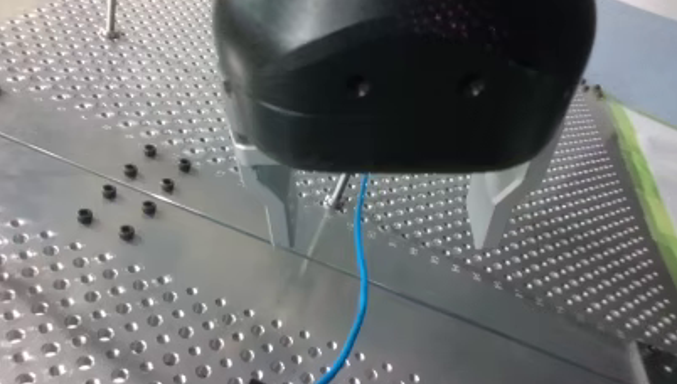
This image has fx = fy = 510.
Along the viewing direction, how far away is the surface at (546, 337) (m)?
Measured from the camera, the surface at (546, 337) is 0.416 metres away.
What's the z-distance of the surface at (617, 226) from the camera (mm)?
Seen from the camera, the surface at (617, 226) lies at a depth of 599 millimetres.
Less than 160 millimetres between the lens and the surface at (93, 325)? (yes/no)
No
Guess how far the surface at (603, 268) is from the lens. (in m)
The estimated depth of the surface at (603, 268) from the camera is 0.521 metres.
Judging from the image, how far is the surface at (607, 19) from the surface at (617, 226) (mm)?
Going straight from the surface at (607, 19) to the surface at (617, 226) covers 885 millimetres.
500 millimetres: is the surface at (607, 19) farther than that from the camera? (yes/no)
Yes
